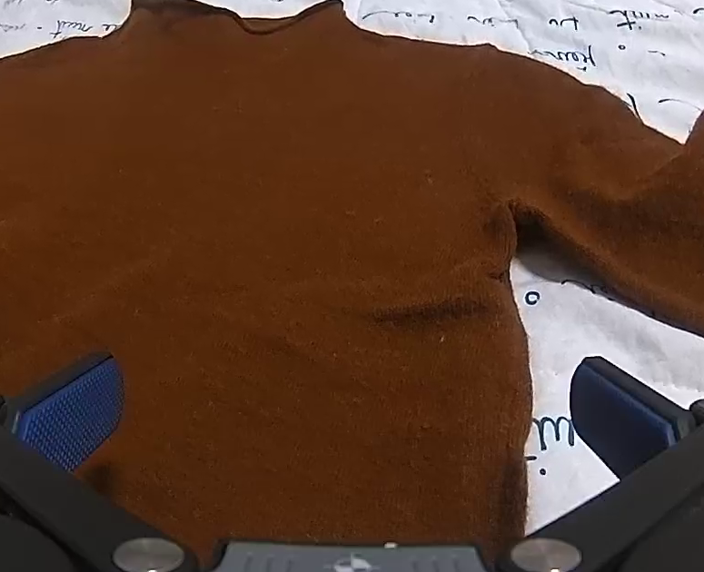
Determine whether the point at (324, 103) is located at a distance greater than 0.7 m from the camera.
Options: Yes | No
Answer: No
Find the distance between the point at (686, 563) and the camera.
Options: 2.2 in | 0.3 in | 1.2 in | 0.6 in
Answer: 2.2 in
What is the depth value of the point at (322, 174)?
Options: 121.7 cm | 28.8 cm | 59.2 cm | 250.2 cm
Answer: 28.8 cm
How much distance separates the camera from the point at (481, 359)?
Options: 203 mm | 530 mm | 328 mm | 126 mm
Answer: 203 mm
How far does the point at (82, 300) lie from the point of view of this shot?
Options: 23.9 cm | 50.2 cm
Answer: 23.9 cm
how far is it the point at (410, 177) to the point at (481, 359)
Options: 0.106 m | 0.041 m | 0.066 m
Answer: 0.106 m
